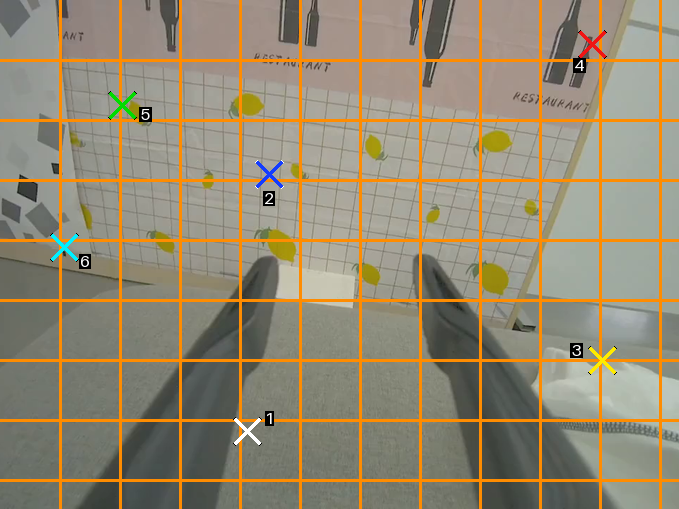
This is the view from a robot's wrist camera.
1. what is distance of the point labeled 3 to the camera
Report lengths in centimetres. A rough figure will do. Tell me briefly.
Around 42cm.
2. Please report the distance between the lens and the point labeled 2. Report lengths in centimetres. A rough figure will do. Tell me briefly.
87cm or so.
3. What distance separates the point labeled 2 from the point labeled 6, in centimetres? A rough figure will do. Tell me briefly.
That's roughly 70cm.
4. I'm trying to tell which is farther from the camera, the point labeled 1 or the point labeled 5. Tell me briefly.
Looks like the point labeled 5.
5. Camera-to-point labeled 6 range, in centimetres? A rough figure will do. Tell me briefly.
Somewhere near 101cm.
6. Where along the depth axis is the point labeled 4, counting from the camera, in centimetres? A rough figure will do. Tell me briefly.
The point labeled 4 sits about 71cm away.
